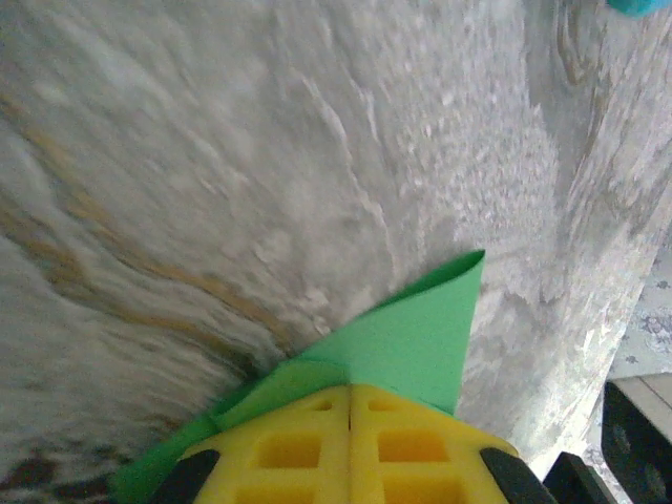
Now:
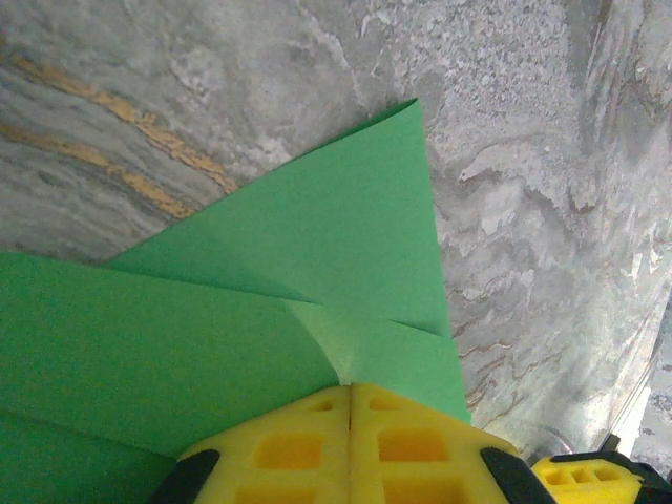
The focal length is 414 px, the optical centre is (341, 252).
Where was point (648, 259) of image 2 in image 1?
[598, 333]
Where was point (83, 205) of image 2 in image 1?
[167, 362]
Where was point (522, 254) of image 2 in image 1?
[495, 346]
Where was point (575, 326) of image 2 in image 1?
[530, 398]
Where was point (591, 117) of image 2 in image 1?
[567, 227]
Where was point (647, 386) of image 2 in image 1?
[585, 440]
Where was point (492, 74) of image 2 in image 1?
[494, 207]
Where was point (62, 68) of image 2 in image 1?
[175, 263]
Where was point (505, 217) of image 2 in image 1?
[486, 319]
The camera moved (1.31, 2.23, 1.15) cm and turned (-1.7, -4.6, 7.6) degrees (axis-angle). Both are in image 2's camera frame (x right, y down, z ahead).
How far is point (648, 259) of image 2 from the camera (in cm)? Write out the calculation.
In image 1: (598, 333)
Lens distortion: small
Corrected for the turn = (598, 333) rotated by (1.7, 4.6, -7.6) degrees = (654, 286)
Shift in y = 286 − 259 = 27 px
Pixels from centre = 286 − 252 = 34 px
Depth = (focal length × move down − pixels from centre × move ahead) / shift = (414 × 2.23 − 34 × 1.15) / 27 = (923.22 − 39.1) / 27 = 884.12 / 27 = 32.7 cm
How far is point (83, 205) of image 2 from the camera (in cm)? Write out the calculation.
In image 1: (167, 362)
Lens distortion: small
Corrected for the turn = (167, 362) rotated by (1.7, 4.6, -7.6) degrees = (221, 365)
Shift in y = 365 − 205 = 160 px
Pixels from centre = 365 − 252 = 113 px
Depth = (focal length × move down − pixels from centre × move ahead) / shift = (414 × 2.23 − 113 × 1.15) / 160 = (923.22 − 129.95) / 160 = 793.27 / 160 = 5.0 cm
